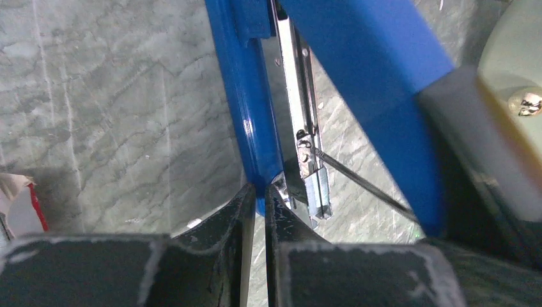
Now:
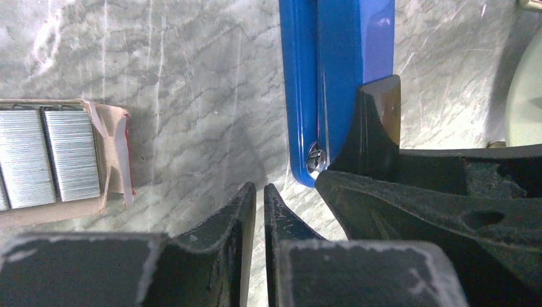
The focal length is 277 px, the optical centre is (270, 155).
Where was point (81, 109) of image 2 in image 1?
out of view
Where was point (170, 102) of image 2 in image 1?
[90, 155]
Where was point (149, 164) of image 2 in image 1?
[78, 220]
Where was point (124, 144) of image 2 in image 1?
[33, 213]
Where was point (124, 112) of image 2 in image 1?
[28, 181]
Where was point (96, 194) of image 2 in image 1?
hidden
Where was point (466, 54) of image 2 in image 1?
hidden
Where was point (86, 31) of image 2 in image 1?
out of view
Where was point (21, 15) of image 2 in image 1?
out of view
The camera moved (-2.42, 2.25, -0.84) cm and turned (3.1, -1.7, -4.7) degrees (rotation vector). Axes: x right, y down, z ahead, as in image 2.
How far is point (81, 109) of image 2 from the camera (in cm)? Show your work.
Same point in image 1: out of view, so can't triangulate
Depth: about 9.6 cm
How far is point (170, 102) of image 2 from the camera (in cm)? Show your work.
Same point in image 1: (90, 155)
Lens distortion: small
Without the rotation = (90, 155) rotated by (-3.1, 1.7, 4.7) degrees = (101, 156)
Parallax in x = 101 - 170 = -69 px
Pixels from centre = 101 - 270 = -169 px
Depth = (focal length * move right - pixels from centre * move ahead) / parallax = (277 * (-2.42) - (-169) * (-0.84)) / (-69) = (-670.34 - 141.96) / (-69) = -812.3 / (-69) = 11.8 cm
